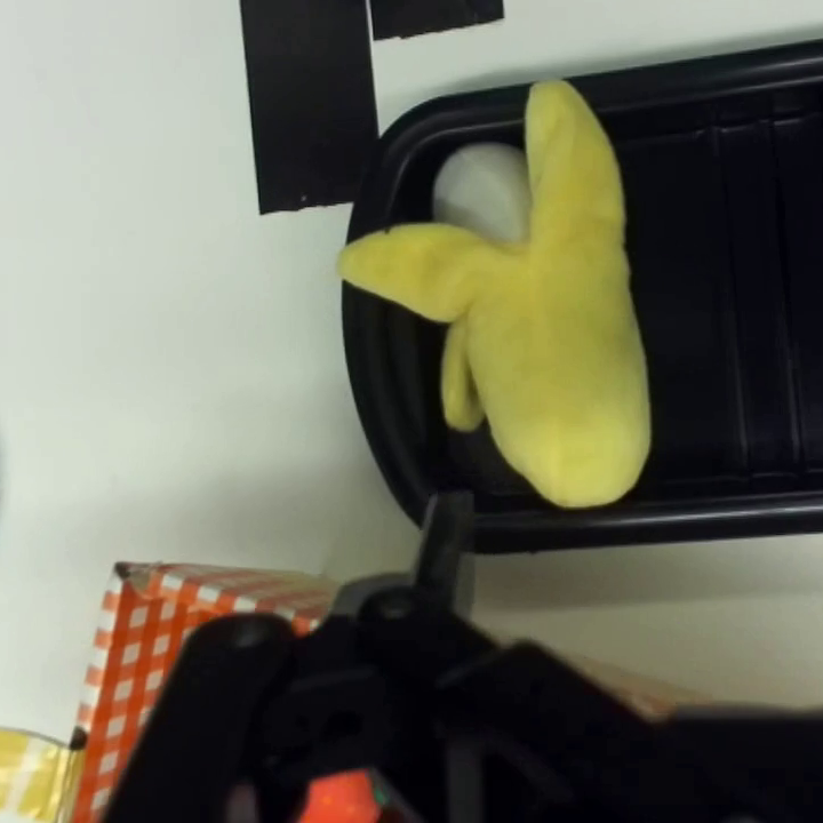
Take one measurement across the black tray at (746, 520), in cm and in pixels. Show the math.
Physical size: about 15.1 cm
Edge pixels: (744, 53), (781, 533)
Size in the image = sqrt((781 - 744)^2 + (533 - 53)^2) = 481 px
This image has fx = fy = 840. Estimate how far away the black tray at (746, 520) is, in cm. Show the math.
Distance = focal length * physical size / size in the image = 840 * 15.1 / 481 = 26.4 cm
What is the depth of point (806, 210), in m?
0.280
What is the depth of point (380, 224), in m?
0.283
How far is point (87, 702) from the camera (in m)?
0.225
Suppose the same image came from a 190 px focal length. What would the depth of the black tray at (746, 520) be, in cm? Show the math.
Distance = focal length * physical size / size in the image = 190 * 15.1 / 481 = 6.0 cm
